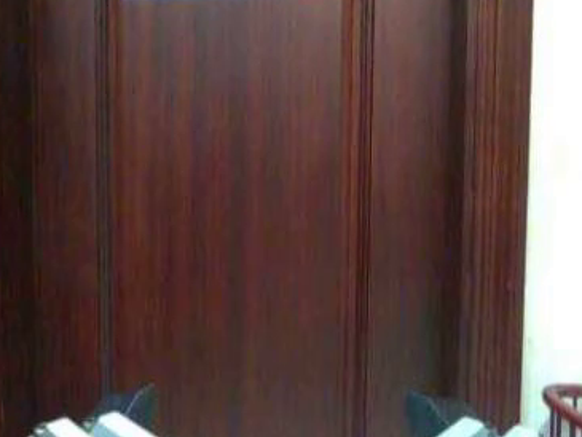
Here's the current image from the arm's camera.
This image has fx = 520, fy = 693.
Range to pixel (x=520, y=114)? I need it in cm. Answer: 64.9
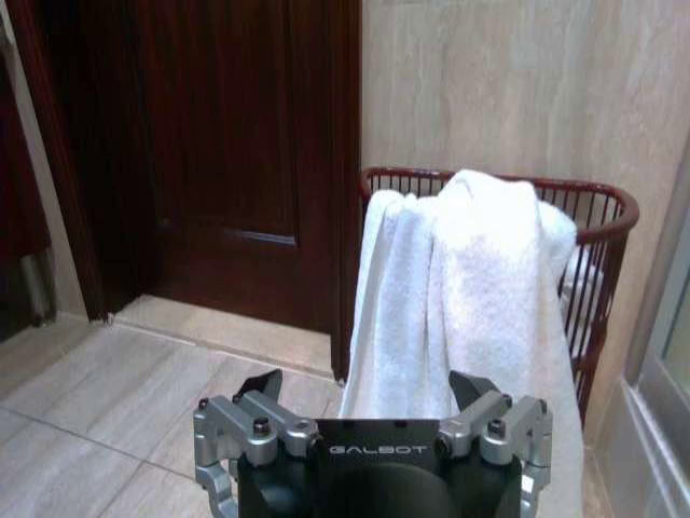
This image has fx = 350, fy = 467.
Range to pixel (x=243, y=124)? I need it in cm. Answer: 80.4
